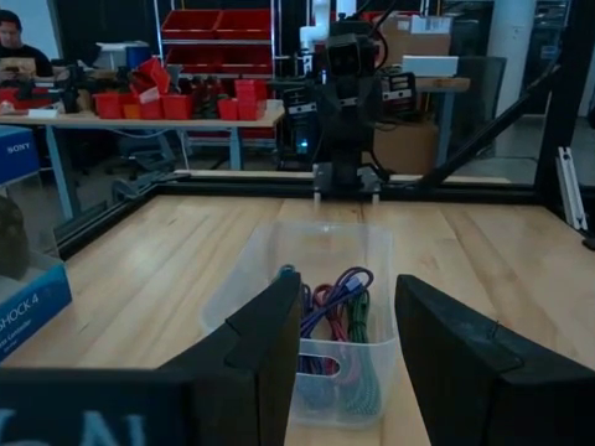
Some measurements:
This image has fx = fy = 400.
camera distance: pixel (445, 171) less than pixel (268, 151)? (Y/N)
Y
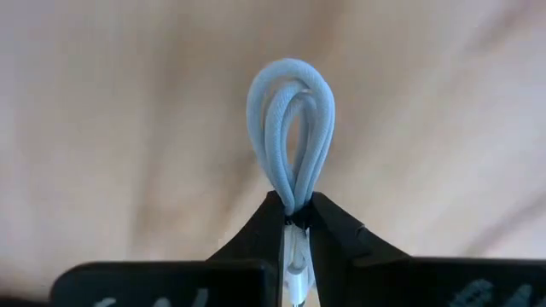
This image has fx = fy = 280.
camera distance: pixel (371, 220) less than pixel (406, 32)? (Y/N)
N
